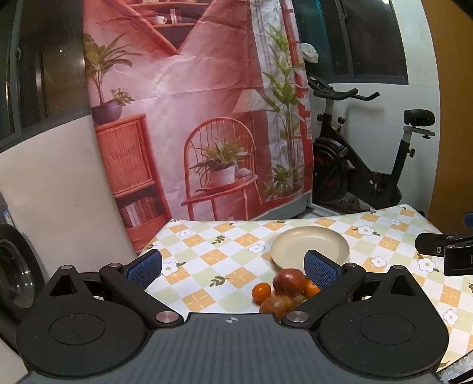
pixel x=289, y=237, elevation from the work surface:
0.016 m
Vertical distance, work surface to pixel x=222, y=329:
0.301 m
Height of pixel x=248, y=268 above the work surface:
0.000 m
